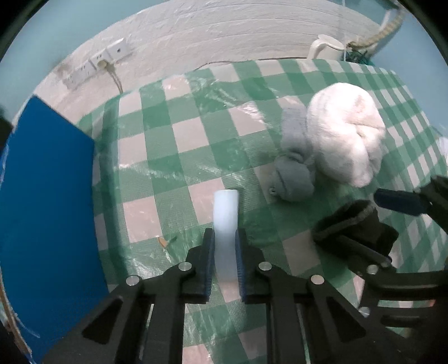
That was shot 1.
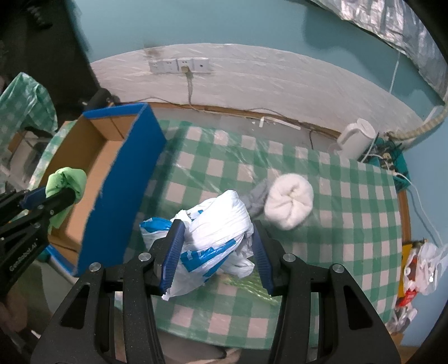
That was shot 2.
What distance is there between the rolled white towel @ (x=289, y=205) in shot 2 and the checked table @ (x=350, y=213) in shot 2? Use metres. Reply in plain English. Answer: ~0.175 metres
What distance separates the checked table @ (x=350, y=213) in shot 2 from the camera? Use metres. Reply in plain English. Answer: Somewhere near 0.284 metres.
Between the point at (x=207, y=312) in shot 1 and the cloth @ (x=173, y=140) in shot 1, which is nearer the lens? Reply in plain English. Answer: The point at (x=207, y=312) in shot 1, it seems.
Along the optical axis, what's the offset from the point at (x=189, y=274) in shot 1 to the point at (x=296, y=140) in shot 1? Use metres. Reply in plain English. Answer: Roughly 0.041 metres farther from the camera.
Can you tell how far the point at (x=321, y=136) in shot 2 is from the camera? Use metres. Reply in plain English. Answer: It's 0.824 metres away.
